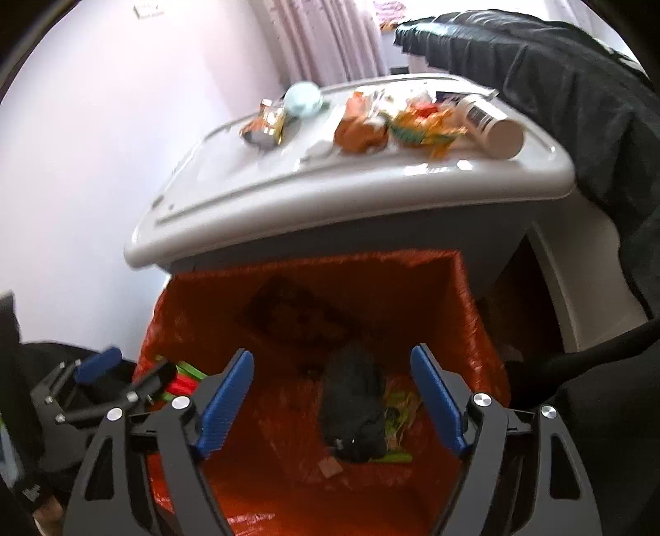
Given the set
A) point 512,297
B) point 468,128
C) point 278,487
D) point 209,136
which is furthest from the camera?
point 209,136

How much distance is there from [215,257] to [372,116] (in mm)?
251

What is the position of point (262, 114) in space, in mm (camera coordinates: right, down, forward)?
(-116, -284, 339)

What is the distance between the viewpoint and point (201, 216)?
10.71 inches

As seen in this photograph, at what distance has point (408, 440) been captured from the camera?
36.0cm

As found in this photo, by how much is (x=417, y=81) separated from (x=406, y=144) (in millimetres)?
340

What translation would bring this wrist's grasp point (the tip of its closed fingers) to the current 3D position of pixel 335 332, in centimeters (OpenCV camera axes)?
(0.4, 2.9, 22.8)

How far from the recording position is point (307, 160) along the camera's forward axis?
27.6 centimetres

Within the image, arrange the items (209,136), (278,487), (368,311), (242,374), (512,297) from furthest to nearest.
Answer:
(209,136)
(512,297)
(278,487)
(368,311)
(242,374)

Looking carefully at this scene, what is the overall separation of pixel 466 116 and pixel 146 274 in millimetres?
801

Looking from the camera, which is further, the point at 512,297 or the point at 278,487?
the point at 512,297

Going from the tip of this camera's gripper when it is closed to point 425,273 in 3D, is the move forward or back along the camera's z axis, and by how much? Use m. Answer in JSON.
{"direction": "forward", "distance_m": 0.099}

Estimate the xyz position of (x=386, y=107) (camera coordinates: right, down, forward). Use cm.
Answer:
(7.4, -24.7, 28.3)

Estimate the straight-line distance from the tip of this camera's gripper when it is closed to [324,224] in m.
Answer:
0.137

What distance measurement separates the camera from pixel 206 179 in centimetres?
34.2

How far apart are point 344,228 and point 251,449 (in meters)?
0.421

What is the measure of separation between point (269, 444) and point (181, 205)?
453 millimetres

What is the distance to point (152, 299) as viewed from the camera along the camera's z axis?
0.609m

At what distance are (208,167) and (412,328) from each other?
42.3 cm

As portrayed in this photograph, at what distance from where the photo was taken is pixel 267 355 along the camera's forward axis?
44.9 cm

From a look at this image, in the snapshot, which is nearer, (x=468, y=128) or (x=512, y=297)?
(x=468, y=128)

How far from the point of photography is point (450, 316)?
8.46 inches

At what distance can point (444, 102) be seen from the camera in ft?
0.755

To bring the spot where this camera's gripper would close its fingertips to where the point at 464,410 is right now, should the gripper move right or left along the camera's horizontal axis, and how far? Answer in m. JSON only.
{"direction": "right", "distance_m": 0.042}

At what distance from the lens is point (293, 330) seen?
372 millimetres

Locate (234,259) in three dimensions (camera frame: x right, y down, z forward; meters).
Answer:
(-0.119, -0.032, 0.293)

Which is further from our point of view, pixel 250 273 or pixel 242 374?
pixel 250 273
